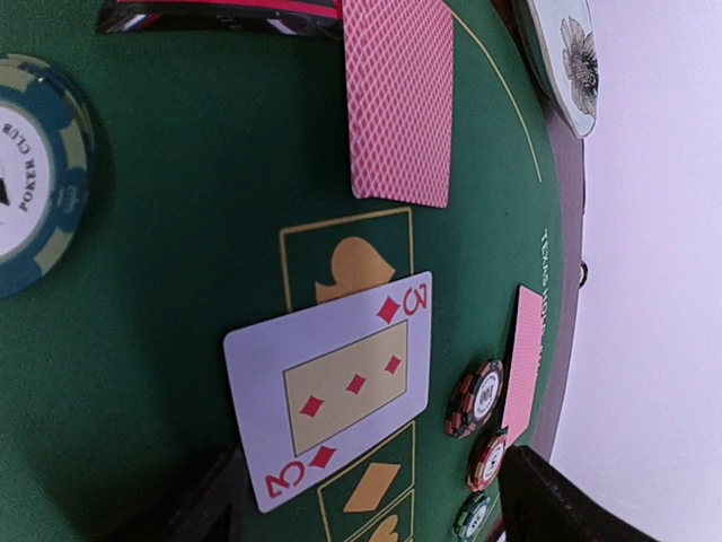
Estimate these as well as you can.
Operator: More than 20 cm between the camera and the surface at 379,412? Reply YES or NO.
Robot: NO
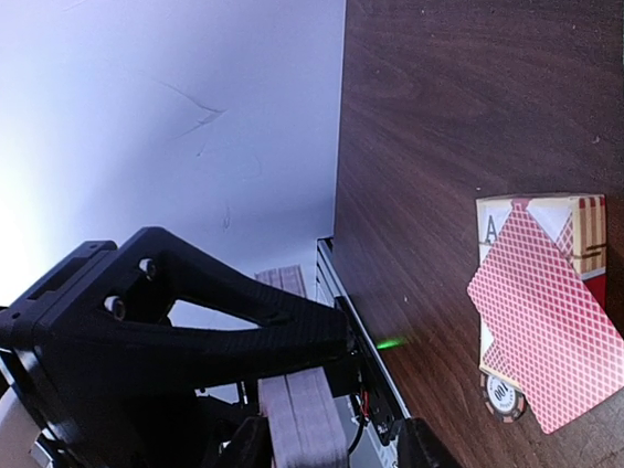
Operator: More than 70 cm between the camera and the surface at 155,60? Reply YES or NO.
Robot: NO
